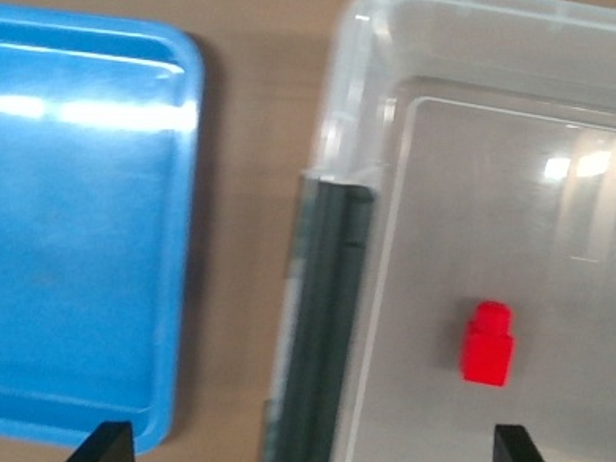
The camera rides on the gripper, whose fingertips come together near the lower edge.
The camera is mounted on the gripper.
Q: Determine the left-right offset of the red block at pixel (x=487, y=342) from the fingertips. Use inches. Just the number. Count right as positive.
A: 4.2
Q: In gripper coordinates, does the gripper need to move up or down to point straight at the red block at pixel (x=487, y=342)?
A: down
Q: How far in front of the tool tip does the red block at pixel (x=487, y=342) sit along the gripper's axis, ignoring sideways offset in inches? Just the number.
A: 10.4
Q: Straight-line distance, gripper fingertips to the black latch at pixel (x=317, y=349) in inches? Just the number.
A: 5.7
